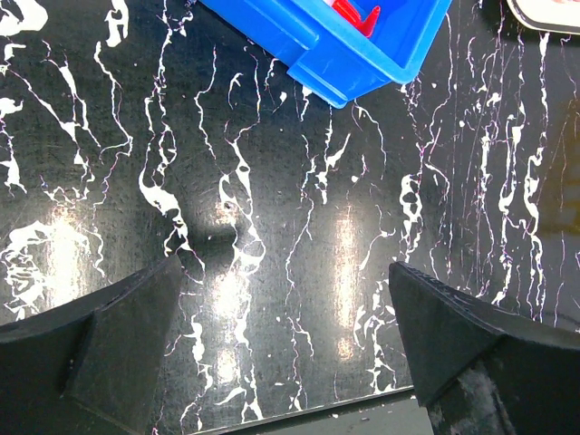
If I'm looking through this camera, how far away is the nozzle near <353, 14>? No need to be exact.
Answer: ~0.25 m
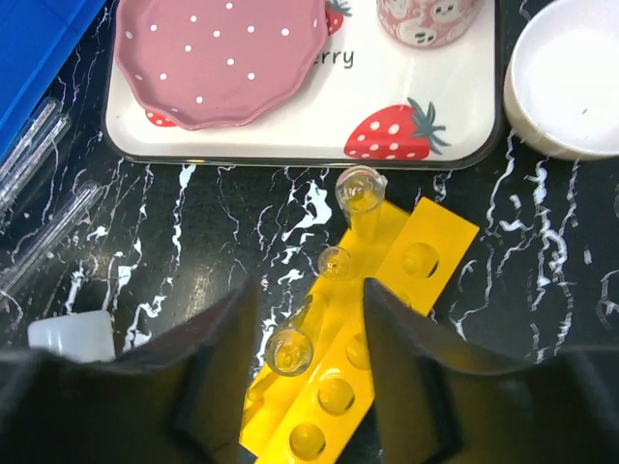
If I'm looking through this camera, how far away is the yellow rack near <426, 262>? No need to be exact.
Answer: ~0.23 m
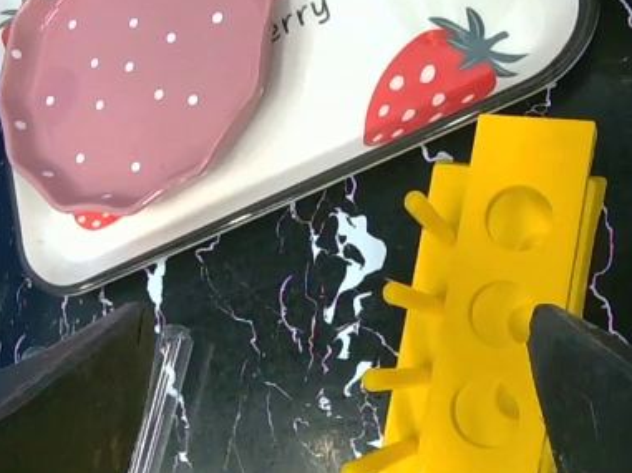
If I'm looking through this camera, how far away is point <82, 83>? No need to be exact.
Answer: ~0.41 m
